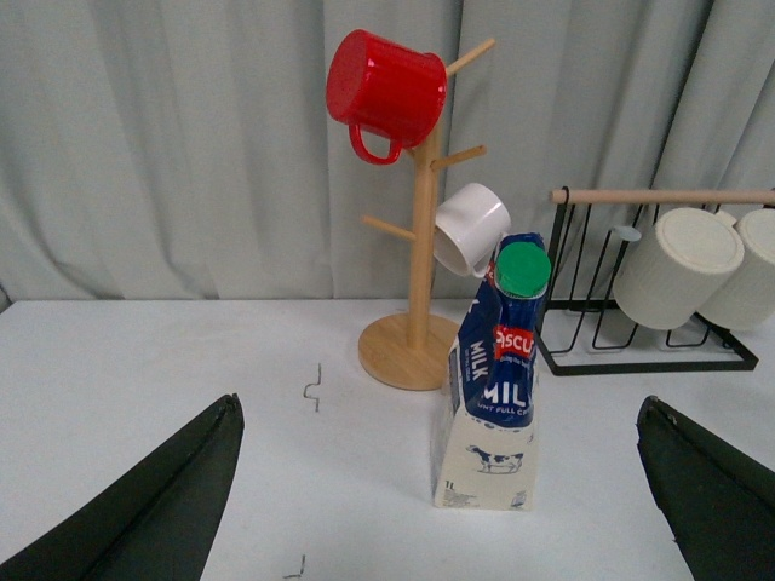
- To get the wooden mug tree sliding toward the green cap located at 523,266, which side of it do I hit, right or left, camera view? Format: JSON
- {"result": "left"}
- If the green cap located at 523,266 were pushed straight away from the wooden mug tree, which way would it move from the camera's view, left or right? Format: JSON
- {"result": "right"}
